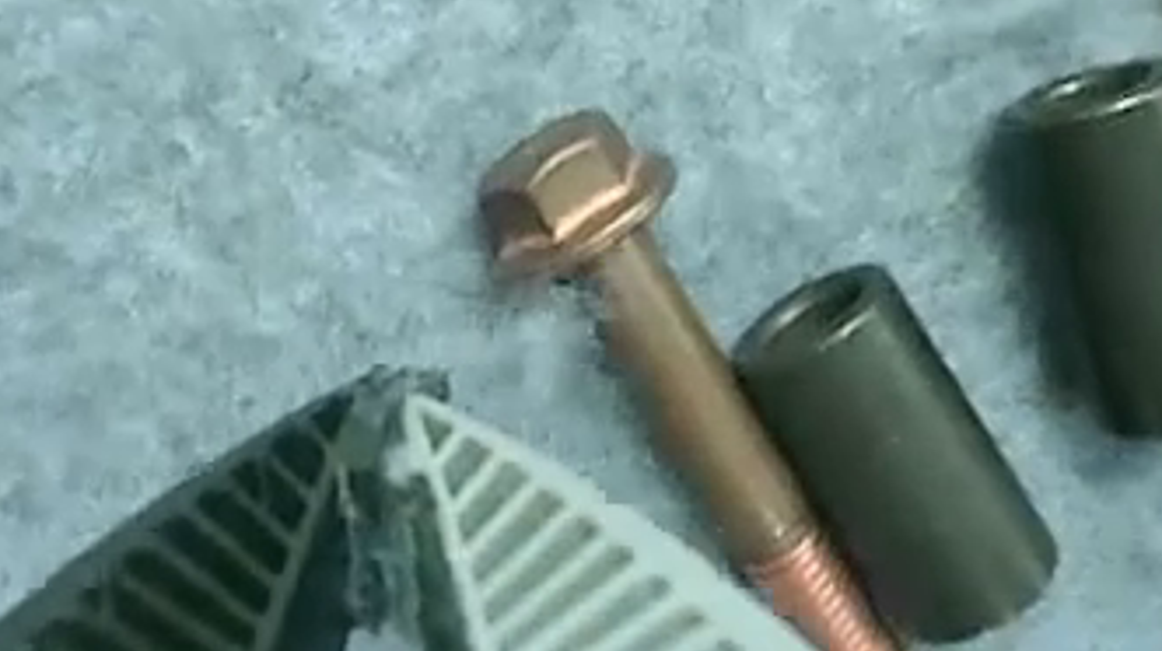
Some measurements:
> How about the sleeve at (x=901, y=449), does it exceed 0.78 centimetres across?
Yes.
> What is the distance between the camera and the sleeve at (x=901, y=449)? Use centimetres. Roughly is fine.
15 centimetres.
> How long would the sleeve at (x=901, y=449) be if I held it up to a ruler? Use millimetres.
37 millimetres.
